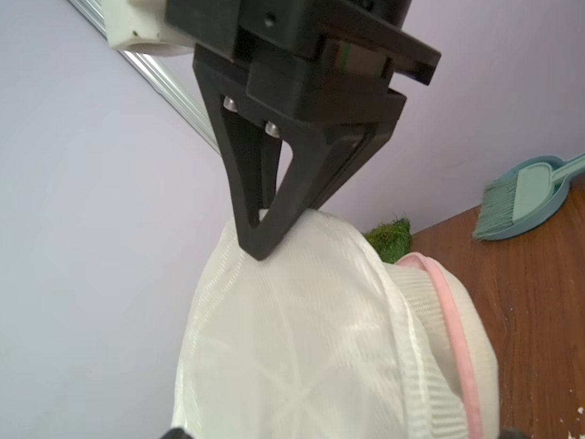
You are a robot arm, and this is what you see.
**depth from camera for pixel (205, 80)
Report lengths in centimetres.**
Approximately 13.3 cm

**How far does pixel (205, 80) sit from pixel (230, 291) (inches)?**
Approximately 3.4 in

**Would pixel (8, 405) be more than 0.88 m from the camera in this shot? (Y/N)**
N

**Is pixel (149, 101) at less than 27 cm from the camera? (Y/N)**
N

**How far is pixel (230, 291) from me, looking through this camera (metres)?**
Approximately 0.170 m

